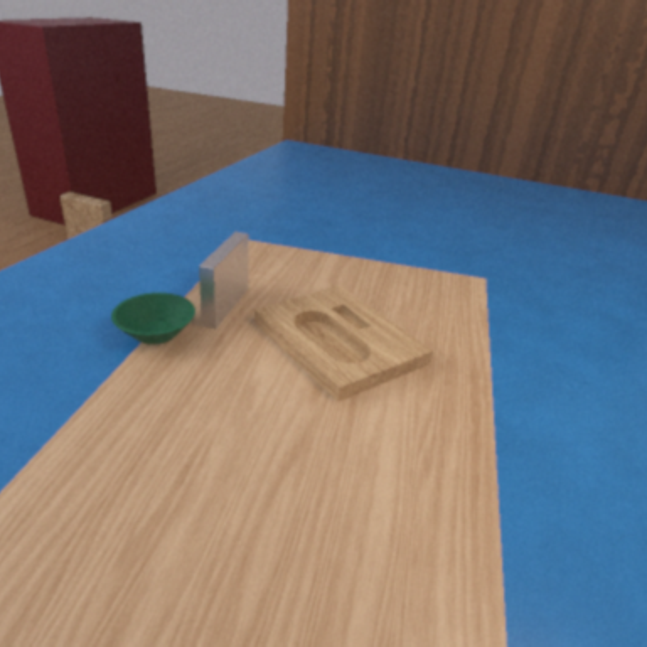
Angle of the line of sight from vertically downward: 58 deg
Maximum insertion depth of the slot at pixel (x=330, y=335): 1.6 cm
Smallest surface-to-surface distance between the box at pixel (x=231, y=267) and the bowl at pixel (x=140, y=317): 0.7 cm
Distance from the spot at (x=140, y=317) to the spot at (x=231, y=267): 13.2 cm
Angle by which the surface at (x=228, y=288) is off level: 90 deg
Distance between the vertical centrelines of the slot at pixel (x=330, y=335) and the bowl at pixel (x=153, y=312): 21.6 cm
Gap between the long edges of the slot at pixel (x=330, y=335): 5.3 cm
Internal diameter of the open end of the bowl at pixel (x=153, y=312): 9.0 cm
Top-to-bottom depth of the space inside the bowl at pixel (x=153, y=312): 2.8 cm
